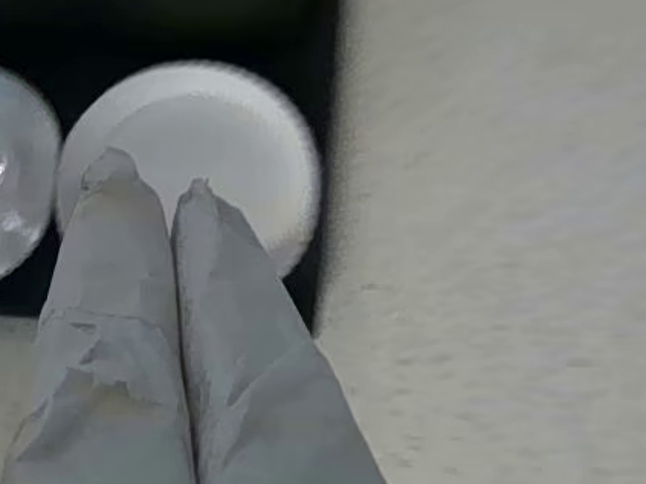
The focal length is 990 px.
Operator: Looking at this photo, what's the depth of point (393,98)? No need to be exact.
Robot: 40 cm
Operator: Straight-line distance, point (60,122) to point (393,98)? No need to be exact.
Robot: 13 cm
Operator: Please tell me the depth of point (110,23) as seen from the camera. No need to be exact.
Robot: 38 cm
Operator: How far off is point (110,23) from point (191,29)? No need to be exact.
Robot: 3 cm
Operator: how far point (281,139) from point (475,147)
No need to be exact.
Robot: 7 cm
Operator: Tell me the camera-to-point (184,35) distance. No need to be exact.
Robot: 39 cm
